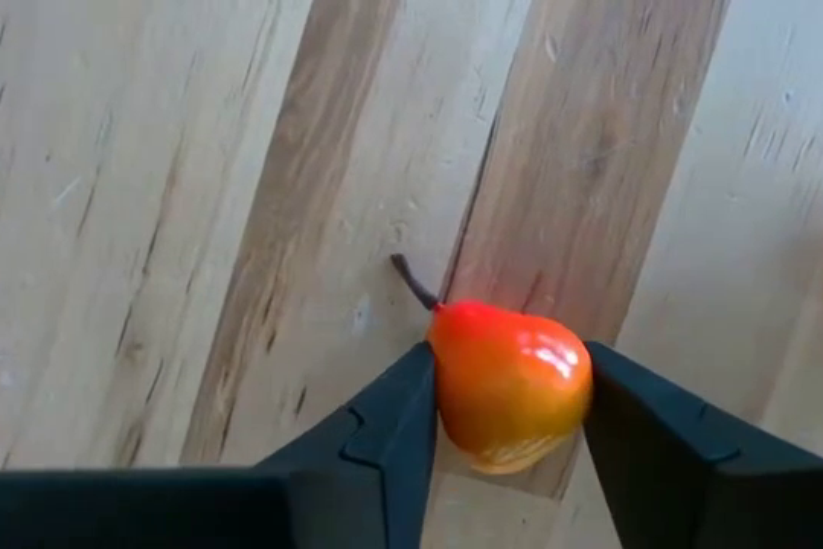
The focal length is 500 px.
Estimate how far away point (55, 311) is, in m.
0.102
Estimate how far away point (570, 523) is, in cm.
12.0
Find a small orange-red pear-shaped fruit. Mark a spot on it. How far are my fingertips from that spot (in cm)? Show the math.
Where the fingertips would meet: pixel (517, 358), depth ≈ 10.9 cm
Small orange-red pear-shaped fruit: pixel (508, 383), depth ≈ 8.8 cm
Ahead = object depth − fingertip depth = 8.8 − 10.9 = -2.1 cm
Right of the fingertips ≈ -0.4 cm
Down from the fingertips ≈ 0.1 cm
Distance = √(ahead² + right² + down²) = √((-2.1)² + (-0.4)² + 0.1²) = 2.1 cm
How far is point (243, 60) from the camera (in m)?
0.102
